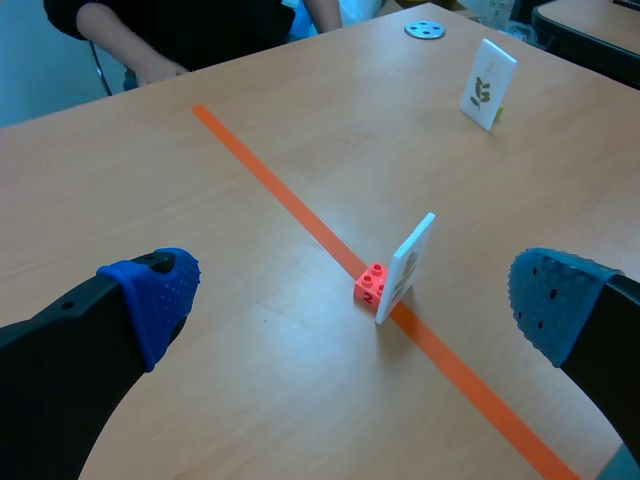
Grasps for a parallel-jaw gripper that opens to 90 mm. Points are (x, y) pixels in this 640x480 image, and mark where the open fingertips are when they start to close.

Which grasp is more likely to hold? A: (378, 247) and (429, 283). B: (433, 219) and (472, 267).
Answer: A

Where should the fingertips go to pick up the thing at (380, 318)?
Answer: [[392, 250], [424, 268]]

